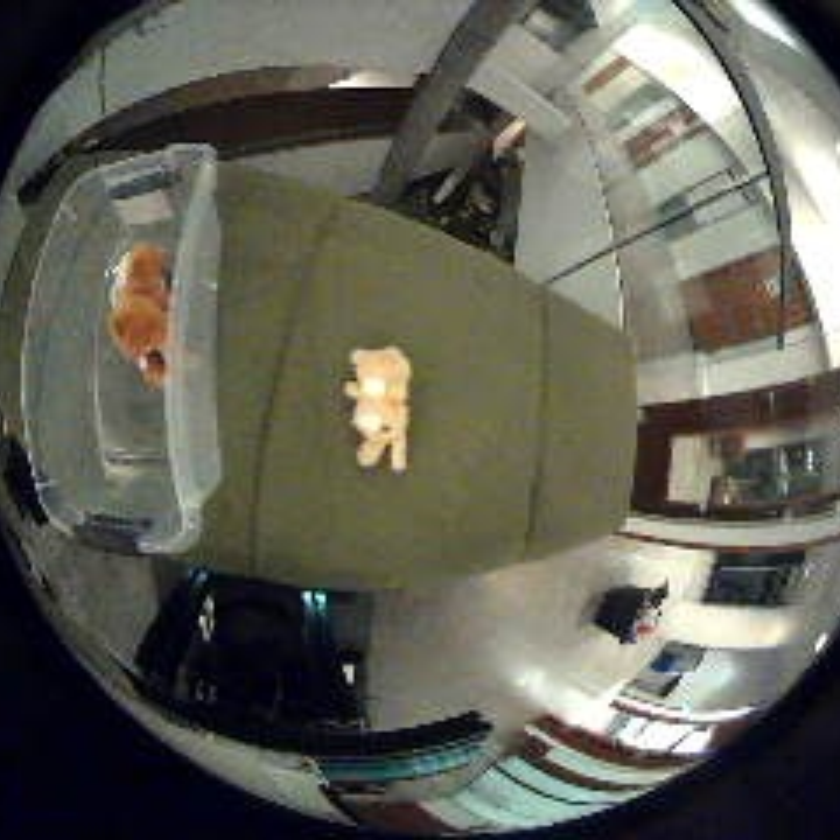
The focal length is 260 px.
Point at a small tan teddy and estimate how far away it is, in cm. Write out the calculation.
Position in the image: (383, 372)
Edge pixels: (354, 407), (406, 409)
Span in the image = sqrt((406 - 354)^2 + (409 - 407)^2) = 52 px
Physical span ≈ 7.7 cm
Distance = focal length * physical span / span in the image = 260 * 7.7 / 52 = 38.5 cm
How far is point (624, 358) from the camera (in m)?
0.88
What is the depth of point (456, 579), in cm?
43.2
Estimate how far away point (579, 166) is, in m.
3.05
